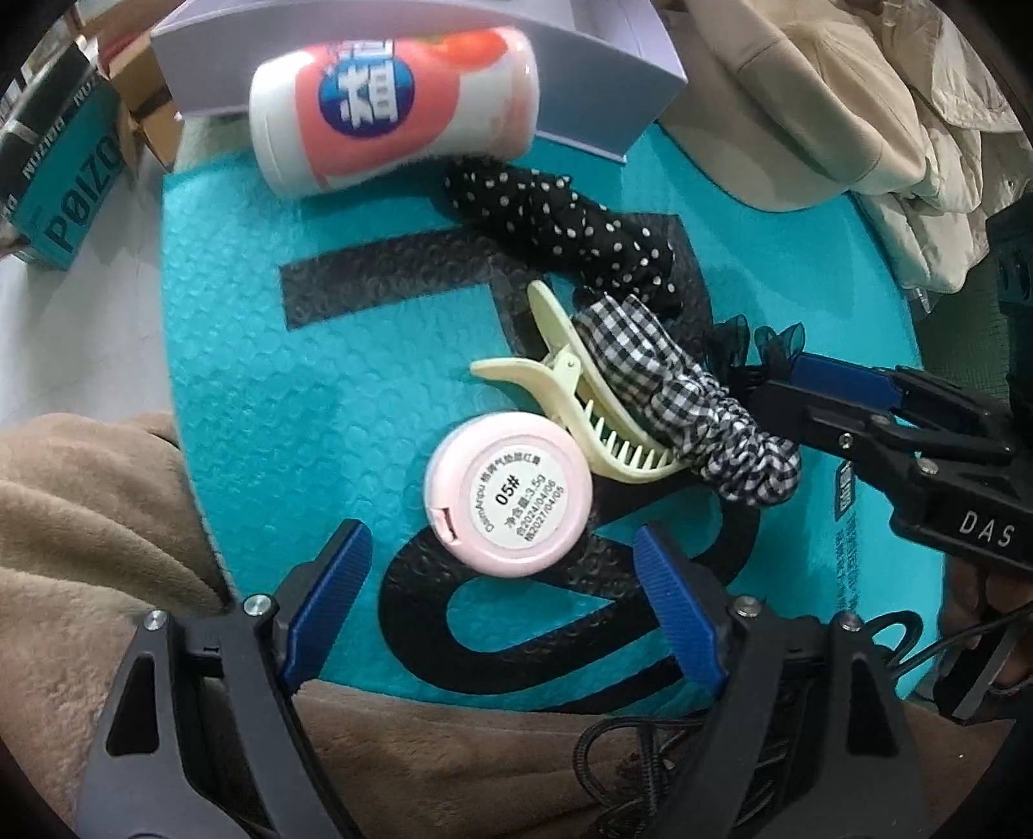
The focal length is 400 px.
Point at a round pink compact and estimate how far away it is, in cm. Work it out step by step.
Position in the image: (507, 485)
Edge pixels: (424, 494), (591, 494)
Size in the image = 591 - 424 = 167 px
Real size ≈ 5.3 cm
Distance = focal length · real size / size in the image = 400 · 5.3 / 167 = 12.7 cm
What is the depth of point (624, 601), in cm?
15.0
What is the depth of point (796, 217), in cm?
20.4
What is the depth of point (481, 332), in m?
0.135
